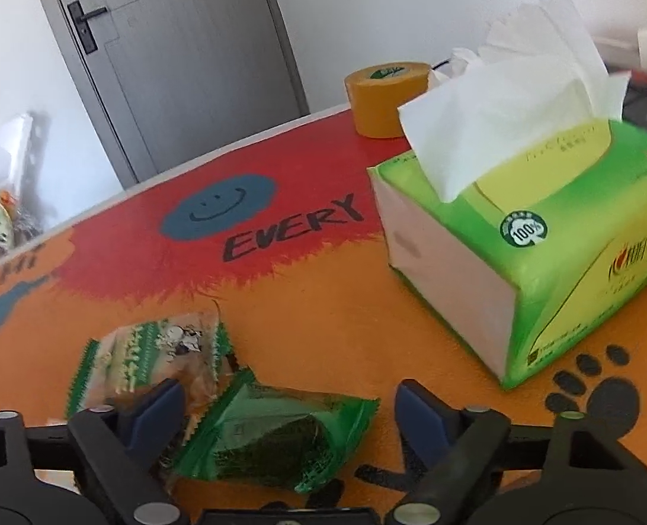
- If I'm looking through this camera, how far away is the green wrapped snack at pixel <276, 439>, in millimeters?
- The green wrapped snack at pixel <276, 439> sits about 125 millimeters away.
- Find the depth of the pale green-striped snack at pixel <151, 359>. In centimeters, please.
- 17.9 centimeters or so.
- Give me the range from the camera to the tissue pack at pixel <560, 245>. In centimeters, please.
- About 12.2 centimeters from the camera.
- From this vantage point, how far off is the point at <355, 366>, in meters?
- It's about 0.181 meters away.
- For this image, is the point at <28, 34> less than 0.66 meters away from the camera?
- No
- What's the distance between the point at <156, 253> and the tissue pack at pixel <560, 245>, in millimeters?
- ~261 millimeters
